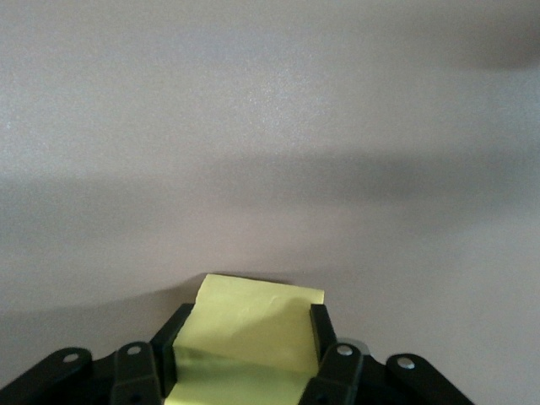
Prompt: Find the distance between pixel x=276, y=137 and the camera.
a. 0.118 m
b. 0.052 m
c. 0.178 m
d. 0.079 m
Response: c. 0.178 m

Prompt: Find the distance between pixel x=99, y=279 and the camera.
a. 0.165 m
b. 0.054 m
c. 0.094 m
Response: a. 0.165 m

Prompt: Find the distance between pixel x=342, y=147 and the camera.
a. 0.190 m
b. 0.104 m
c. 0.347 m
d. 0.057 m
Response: a. 0.190 m

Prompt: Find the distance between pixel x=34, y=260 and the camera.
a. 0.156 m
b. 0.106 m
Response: a. 0.156 m

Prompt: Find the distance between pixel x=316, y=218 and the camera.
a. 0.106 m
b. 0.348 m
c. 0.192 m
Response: c. 0.192 m

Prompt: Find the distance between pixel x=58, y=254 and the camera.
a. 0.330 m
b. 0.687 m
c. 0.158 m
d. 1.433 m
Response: c. 0.158 m

